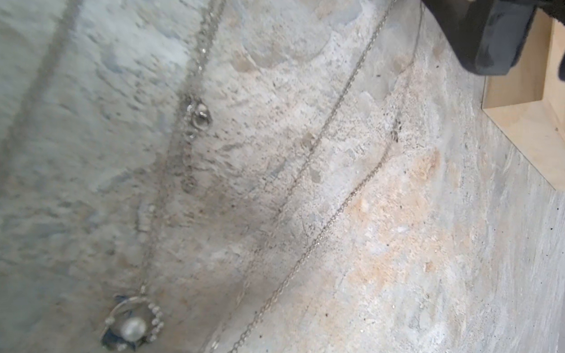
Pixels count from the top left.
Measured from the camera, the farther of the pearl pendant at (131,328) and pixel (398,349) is pixel (398,349).
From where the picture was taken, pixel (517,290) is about 29.4 cm away.
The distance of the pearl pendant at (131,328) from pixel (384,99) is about 13.5 cm.
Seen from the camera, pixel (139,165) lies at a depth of 8.7 cm.
